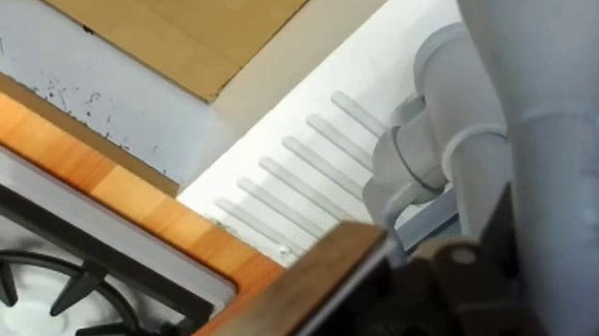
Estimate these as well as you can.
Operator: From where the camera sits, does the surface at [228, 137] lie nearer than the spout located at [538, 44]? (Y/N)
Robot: N
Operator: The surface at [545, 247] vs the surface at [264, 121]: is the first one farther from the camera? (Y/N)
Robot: N
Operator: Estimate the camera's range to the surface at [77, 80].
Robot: 40.8 centimetres
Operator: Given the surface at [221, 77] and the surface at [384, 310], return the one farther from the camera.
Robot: The surface at [221, 77]
